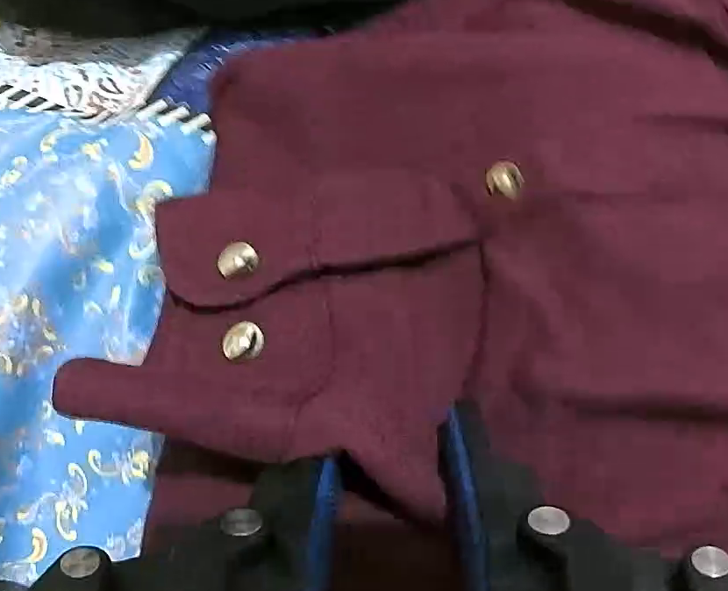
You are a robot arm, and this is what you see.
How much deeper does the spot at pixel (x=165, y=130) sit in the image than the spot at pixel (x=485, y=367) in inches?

That's about 2.2 inches.

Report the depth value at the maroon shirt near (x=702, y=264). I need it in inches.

The depth is 5.9 inches.

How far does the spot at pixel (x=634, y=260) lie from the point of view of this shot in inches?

I'd say 5.9 inches.

